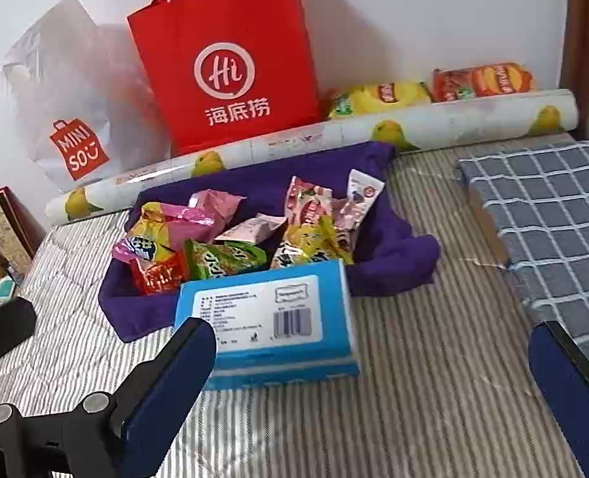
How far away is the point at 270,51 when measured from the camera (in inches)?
17.98

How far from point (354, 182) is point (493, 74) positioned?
0.333 meters

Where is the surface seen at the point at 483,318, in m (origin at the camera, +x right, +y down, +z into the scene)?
(0.169, 0.075, 0.316)

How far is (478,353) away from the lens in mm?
296

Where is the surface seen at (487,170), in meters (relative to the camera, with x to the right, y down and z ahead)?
(0.219, -0.079, 0.397)

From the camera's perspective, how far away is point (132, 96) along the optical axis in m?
0.527

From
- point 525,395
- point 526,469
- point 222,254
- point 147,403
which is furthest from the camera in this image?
point 222,254

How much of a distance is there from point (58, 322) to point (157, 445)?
1.551ft

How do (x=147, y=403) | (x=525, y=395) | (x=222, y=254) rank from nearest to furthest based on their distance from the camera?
1. (x=147, y=403)
2. (x=525, y=395)
3. (x=222, y=254)

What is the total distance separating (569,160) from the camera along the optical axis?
15.01 inches

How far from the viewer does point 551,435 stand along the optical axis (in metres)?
0.223

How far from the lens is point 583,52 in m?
0.474

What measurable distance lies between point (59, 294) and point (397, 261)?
466mm

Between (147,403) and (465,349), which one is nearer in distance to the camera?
(147,403)

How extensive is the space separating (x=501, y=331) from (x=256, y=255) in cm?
25.3

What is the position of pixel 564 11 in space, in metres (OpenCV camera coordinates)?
(0.450, -0.400, 0.461)

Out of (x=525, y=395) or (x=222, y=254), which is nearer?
(x=525, y=395)

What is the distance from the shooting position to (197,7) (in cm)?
41.4

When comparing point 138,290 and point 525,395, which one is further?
point 138,290

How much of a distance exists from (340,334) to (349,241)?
0.427 feet

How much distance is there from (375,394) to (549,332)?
234mm

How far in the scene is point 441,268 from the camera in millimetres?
370

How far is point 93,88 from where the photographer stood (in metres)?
0.464
